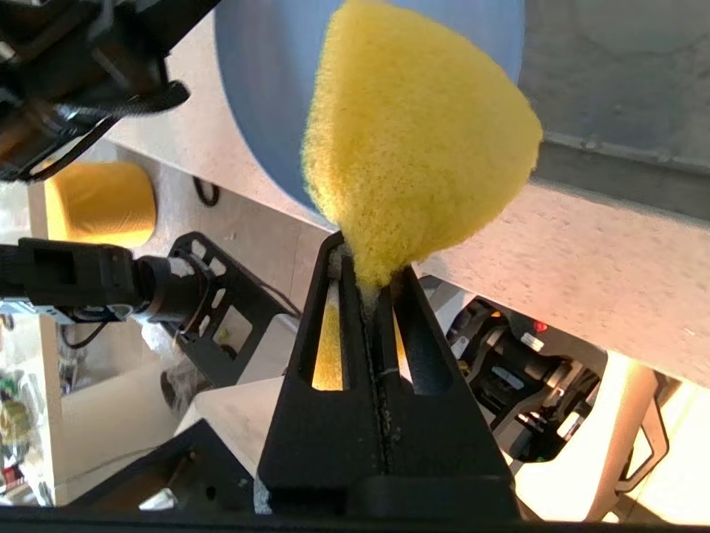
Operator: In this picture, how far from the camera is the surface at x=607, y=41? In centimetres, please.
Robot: 47.8 centimetres
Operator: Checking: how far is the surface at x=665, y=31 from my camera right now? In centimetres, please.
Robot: 45.0 centimetres
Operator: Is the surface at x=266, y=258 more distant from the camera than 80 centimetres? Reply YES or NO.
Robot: YES
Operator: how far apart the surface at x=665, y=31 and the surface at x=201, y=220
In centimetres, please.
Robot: 184.5 centimetres
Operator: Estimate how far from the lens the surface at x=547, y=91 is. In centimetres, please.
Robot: 51.9 centimetres
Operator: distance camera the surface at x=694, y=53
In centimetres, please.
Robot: 44.3 centimetres
